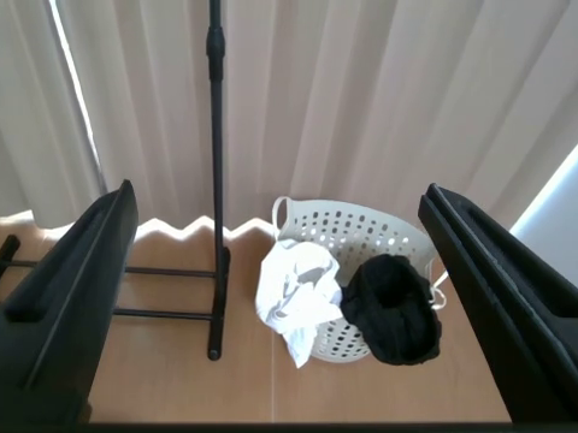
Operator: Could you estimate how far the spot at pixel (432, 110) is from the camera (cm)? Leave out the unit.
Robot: 110.6
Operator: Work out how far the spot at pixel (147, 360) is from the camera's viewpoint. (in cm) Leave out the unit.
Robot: 109.4
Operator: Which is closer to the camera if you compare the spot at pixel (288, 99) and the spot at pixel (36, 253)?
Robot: spot at pixel (288, 99)
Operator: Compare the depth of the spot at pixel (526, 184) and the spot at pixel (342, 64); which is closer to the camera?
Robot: spot at pixel (342, 64)
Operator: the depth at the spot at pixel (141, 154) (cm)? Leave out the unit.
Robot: 119.1
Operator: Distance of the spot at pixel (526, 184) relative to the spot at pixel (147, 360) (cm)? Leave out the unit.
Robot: 128.7
